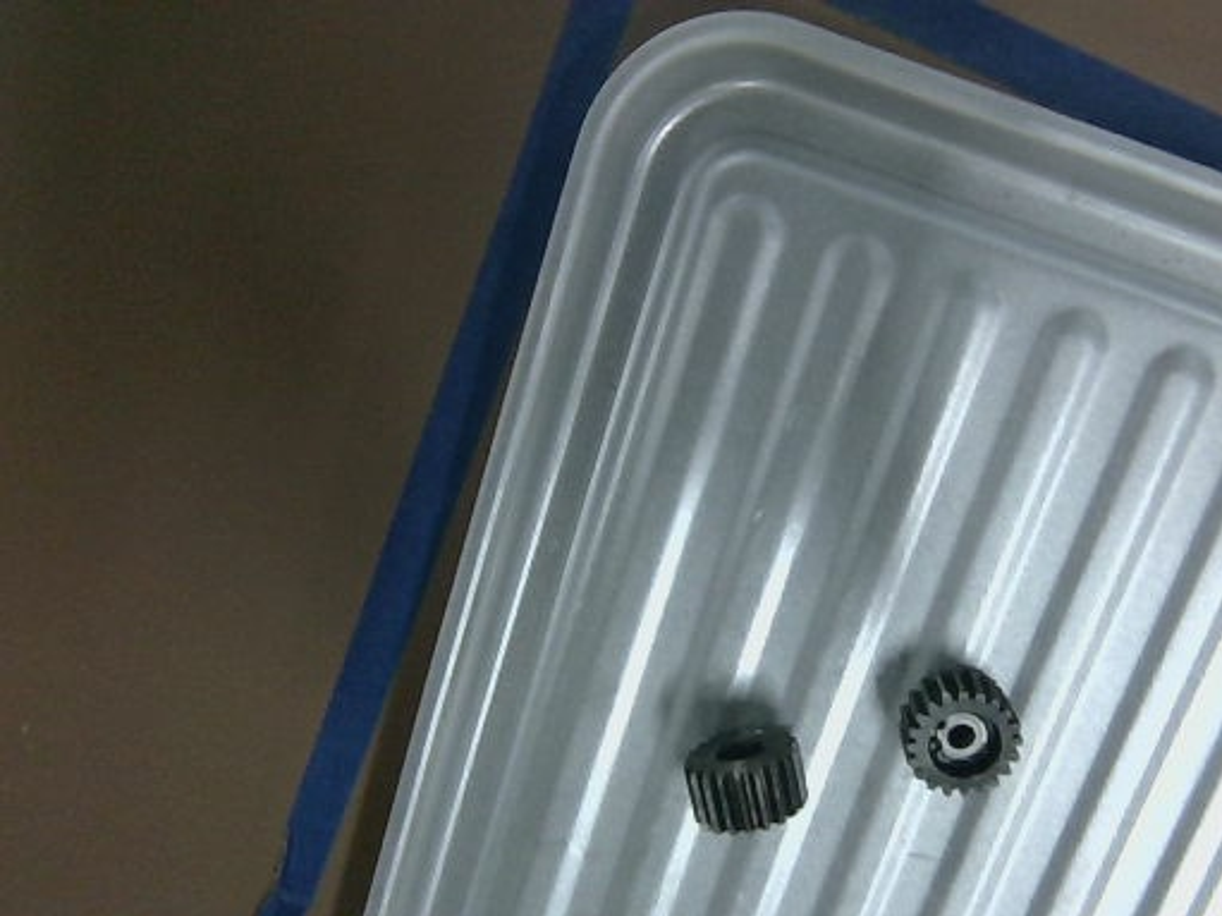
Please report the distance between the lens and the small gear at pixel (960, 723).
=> I'd estimate 20.6 cm.
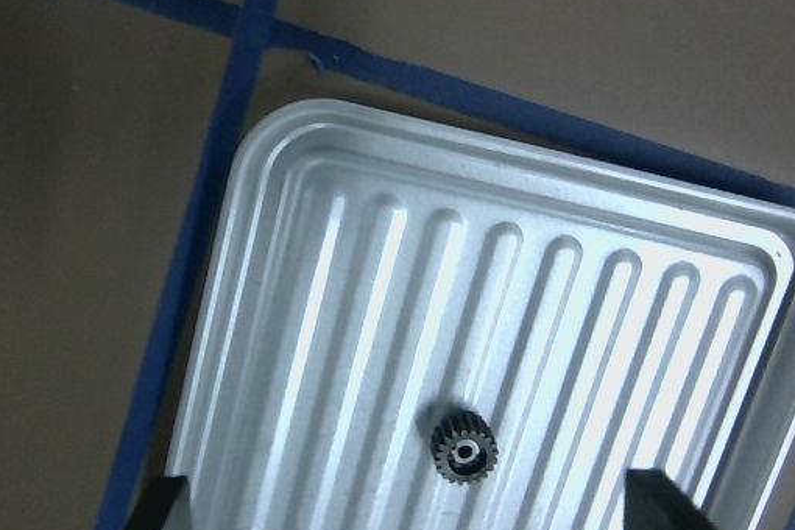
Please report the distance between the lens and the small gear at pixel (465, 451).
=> I'd estimate 24.4 cm.
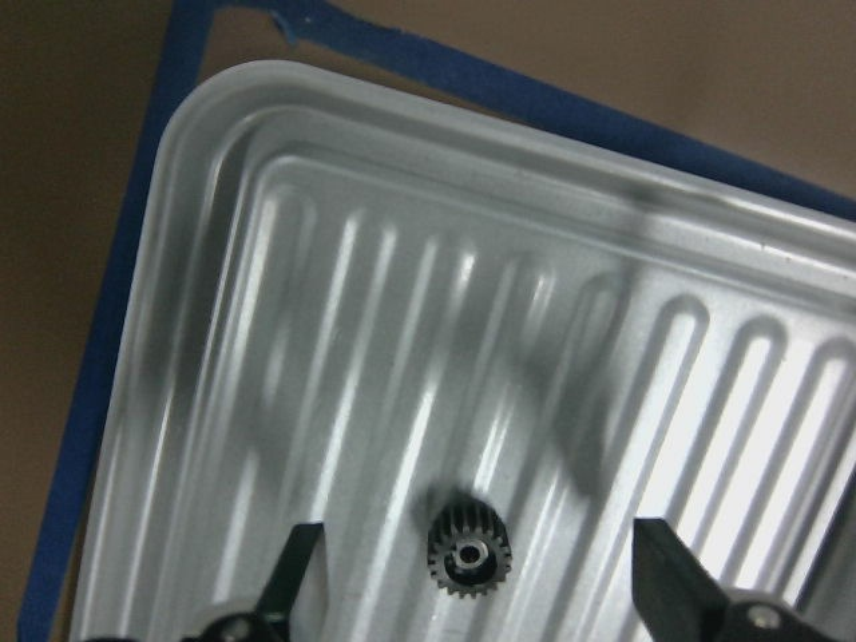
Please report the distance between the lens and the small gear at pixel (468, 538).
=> I'd estimate 15.5 cm.
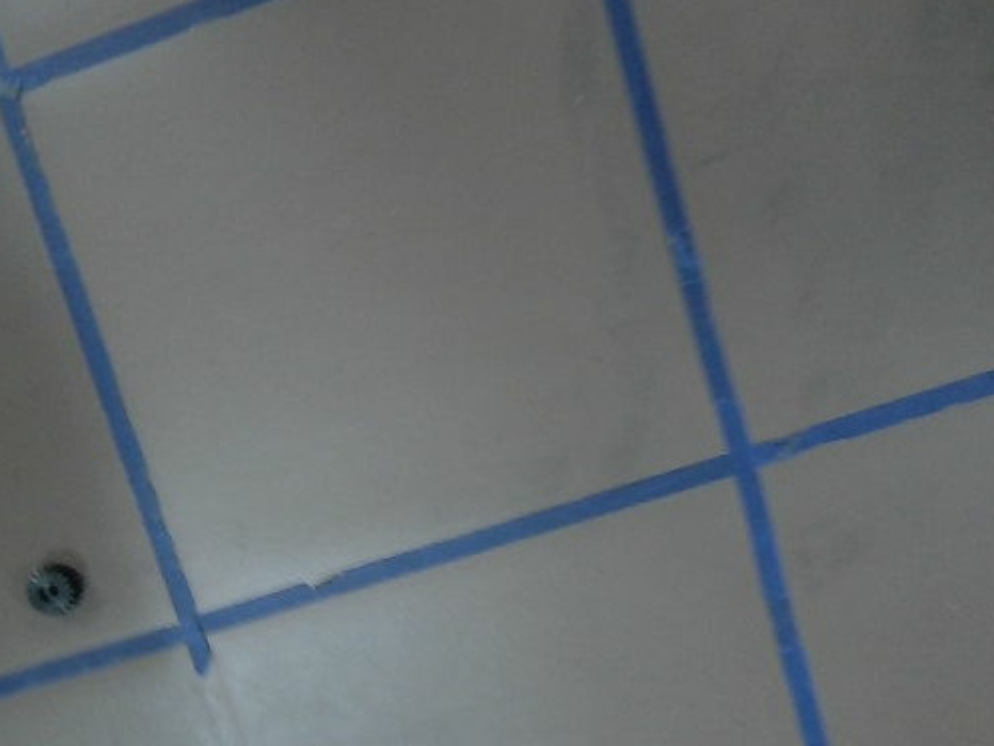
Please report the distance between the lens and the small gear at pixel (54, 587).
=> I'd estimate 40.4 cm.
